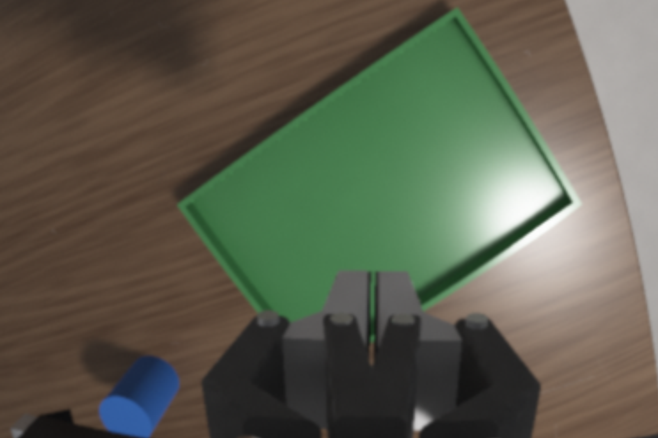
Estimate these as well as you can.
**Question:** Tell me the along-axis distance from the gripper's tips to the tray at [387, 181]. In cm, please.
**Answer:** Approx. 18.0 centimeters.

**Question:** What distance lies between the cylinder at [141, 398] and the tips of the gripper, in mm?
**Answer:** I'd put it at 240 millimeters.

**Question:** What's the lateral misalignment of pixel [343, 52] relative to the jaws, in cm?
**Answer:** 1.9 centimeters left to line up with pixel [343, 52].

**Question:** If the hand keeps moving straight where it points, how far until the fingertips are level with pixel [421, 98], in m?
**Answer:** 0.181 meters in the pointing direction.

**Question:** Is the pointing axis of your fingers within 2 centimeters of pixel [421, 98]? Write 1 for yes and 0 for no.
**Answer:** 0

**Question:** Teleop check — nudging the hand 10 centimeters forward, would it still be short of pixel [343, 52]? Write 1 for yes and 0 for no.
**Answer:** 1

